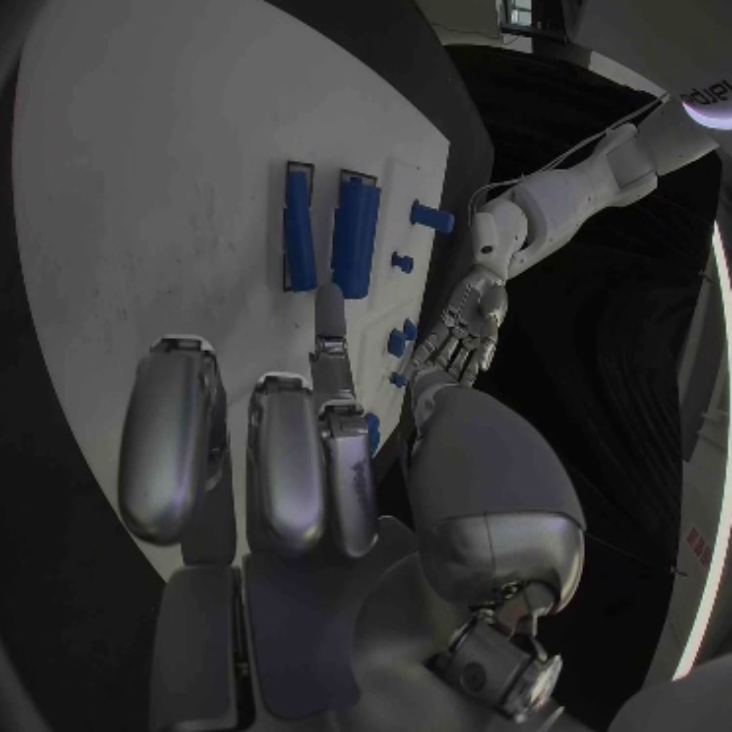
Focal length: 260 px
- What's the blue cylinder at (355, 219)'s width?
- 2.6 centimeters
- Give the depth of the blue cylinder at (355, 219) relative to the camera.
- 15.2 centimeters
